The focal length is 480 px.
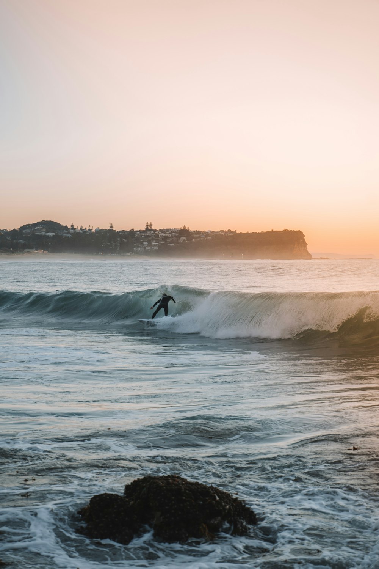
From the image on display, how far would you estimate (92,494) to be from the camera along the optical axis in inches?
161

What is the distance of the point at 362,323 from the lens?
16625 millimetres

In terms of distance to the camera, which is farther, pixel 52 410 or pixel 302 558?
pixel 52 410

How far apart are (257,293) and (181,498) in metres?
18.7

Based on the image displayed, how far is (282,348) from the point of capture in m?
15.5

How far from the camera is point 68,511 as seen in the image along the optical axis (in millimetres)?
3820

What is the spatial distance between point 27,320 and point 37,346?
10149 millimetres

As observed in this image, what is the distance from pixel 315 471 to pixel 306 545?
133cm

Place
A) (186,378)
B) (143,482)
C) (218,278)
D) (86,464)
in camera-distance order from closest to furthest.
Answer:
(143,482), (86,464), (186,378), (218,278)

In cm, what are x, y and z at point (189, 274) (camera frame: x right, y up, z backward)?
(-3, 134, -6656)

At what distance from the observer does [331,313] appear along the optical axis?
17750 mm

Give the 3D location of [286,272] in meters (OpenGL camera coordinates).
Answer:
(12.32, 1.47, -60.91)

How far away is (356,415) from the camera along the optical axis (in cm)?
674

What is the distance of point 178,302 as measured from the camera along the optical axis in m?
25.9

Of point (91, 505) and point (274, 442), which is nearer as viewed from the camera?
point (91, 505)

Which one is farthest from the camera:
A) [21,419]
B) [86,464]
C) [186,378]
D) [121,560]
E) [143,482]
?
[186,378]

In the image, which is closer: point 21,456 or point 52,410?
point 21,456

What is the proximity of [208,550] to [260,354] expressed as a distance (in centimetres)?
1105

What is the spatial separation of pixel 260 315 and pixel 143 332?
4985 mm

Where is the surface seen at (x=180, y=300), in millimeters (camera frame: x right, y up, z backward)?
(-467, -882, -26203)

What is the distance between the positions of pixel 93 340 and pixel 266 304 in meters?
7.54

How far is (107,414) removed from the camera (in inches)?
274

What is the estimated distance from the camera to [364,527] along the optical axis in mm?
3664
